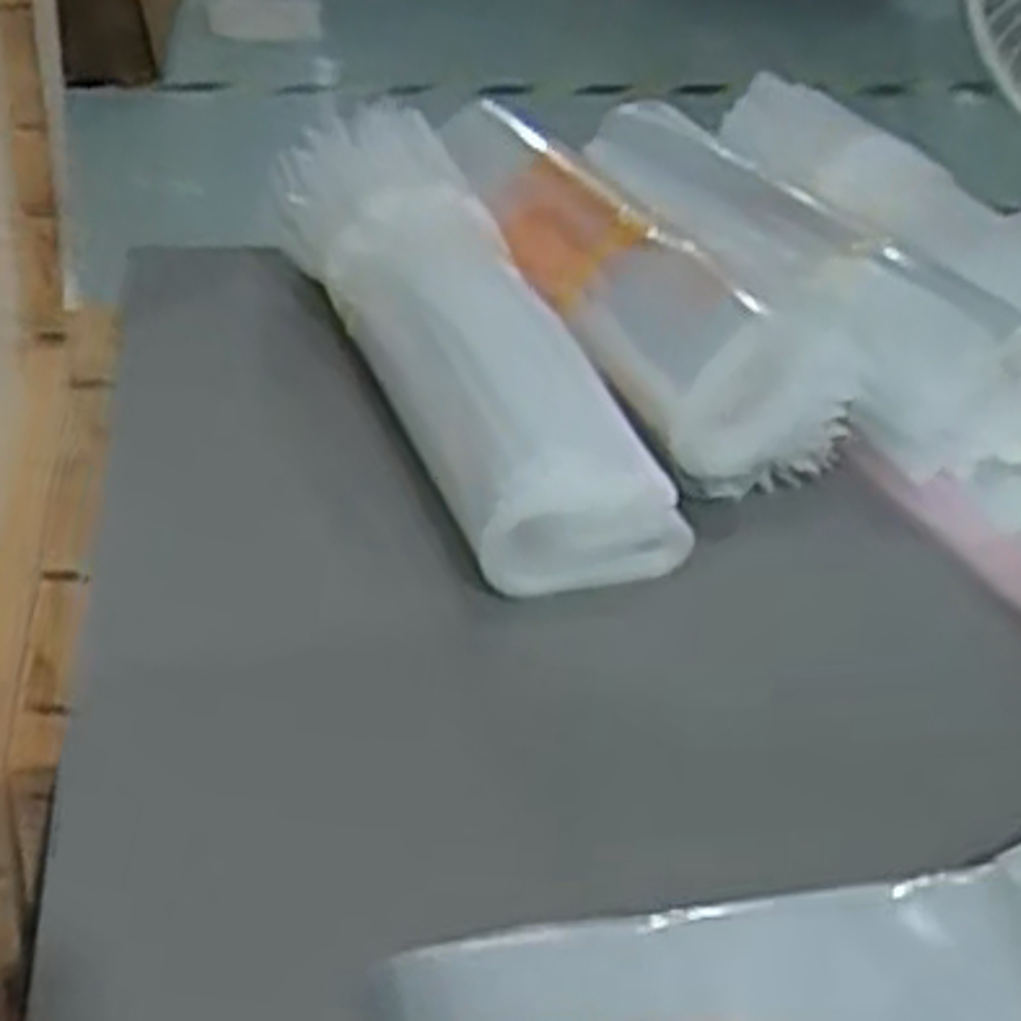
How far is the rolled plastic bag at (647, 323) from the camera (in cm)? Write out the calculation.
Endpoints: (440, 135), (846, 415)
True size ≈ 22.1 cm
Apparent size = √((846 - 440)² + (415 - 135)²) = 493 px
Focal length ≈ 1620 px
Depth = focal length × true size / apparent size = 1620 × 22.1 / 493 = 72.6 cm
